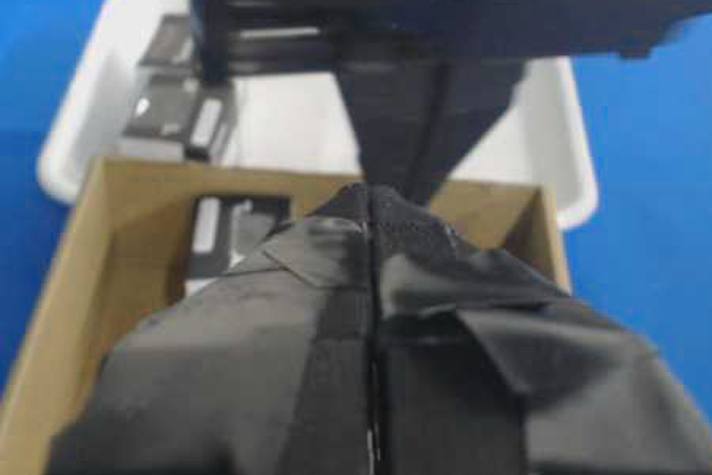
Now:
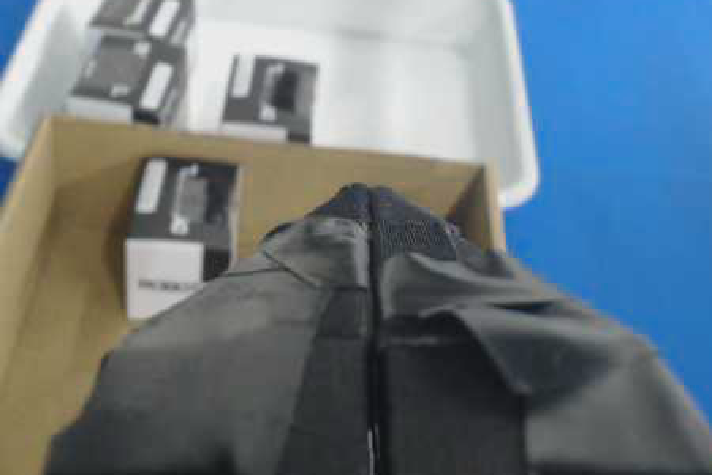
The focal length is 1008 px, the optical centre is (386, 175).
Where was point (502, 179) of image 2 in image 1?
[560, 200]
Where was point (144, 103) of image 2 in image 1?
[195, 140]
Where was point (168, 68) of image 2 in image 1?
[217, 105]
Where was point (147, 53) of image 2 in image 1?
[196, 90]
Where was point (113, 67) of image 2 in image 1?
[163, 105]
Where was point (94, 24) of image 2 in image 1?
[143, 64]
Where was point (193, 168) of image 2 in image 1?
[246, 204]
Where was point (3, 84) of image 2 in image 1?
[56, 129]
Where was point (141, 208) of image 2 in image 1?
[198, 247]
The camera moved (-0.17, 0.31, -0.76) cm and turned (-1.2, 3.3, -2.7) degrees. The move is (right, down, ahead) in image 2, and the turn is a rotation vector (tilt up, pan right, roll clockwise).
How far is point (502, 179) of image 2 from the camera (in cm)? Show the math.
Match in image 1: (560, 200)
Lens distortion: small
Without the rotation = (560, 200) rotated by (1.2, -3.3, 2.7) degrees = (500, 186)
Parallax in y = 186 - 179 = 7 px, too small to triangulate
Estimated depth ~ 52.8 cm
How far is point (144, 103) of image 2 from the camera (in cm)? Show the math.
Match in image 1: (195, 140)
Lens distortion: small
Without the rotation = (195, 140) rotated by (1.2, -3.3, 2.7) degrees = (136, 108)
Parallax in x = 136 - 144 = -8 px, too small to triangulate
Estimated depth ~ 48.1 cm
